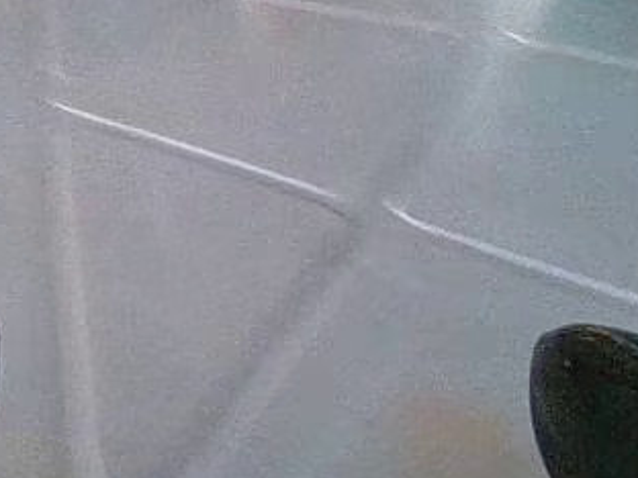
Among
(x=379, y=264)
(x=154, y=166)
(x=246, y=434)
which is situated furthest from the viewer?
(x=154, y=166)

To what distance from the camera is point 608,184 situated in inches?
7.61

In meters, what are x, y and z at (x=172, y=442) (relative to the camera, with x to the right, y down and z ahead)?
(-0.023, 0.032, 0.126)

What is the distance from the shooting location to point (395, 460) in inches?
4.86

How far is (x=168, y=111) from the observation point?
0.228 meters

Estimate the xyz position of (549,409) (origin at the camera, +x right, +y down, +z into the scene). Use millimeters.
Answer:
(27, 20, 101)

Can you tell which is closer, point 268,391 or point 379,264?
point 268,391

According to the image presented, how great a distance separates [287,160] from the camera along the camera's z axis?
8.00 inches

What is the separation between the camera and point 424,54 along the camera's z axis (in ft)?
0.851

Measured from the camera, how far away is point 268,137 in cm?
21.4

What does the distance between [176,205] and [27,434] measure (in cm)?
7.3

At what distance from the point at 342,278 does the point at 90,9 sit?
0.195m

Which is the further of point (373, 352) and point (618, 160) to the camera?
point (618, 160)

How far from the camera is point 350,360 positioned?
14.2cm

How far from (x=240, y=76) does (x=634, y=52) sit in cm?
11.5

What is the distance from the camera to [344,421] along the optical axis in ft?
0.427

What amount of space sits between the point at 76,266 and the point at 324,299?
52 mm

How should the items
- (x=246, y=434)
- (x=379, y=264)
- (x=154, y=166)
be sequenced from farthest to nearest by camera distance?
(x=154, y=166) > (x=379, y=264) > (x=246, y=434)

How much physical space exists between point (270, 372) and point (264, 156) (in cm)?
7.8

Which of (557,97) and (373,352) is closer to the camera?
(373,352)

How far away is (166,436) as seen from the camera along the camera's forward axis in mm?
127

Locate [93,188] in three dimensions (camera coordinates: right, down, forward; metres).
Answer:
(-0.054, -0.012, 0.194)
